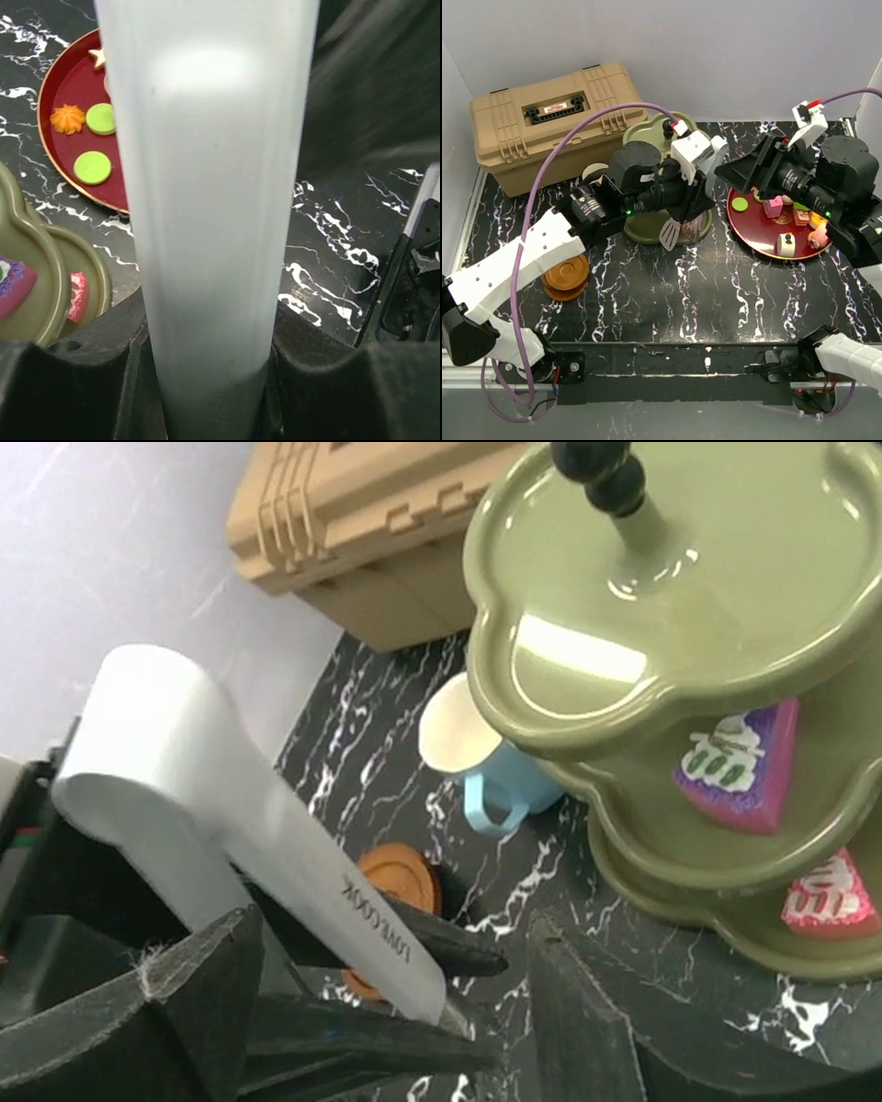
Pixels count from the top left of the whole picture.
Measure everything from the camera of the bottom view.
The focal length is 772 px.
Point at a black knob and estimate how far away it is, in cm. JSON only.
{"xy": [598, 445], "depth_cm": 27.3}
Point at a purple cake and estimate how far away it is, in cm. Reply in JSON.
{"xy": [737, 764], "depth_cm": 35.7}
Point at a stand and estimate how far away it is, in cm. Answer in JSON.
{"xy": [740, 561], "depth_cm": 30.3}
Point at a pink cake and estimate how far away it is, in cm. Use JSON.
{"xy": [831, 896], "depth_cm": 43.0}
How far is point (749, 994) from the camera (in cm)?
47.6
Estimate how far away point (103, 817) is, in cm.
12.7
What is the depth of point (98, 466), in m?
0.712
